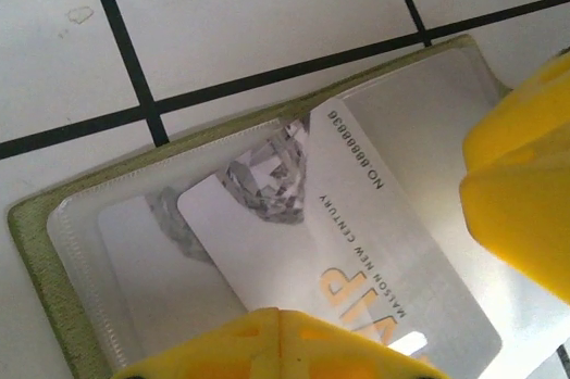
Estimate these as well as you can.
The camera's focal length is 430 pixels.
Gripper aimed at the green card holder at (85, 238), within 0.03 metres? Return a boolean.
false
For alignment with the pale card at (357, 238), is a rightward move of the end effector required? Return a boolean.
true
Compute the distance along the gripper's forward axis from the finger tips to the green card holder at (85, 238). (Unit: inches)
roughly 0.6 inches
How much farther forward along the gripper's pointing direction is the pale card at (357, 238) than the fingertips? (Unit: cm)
roughly 2.5 centimetres
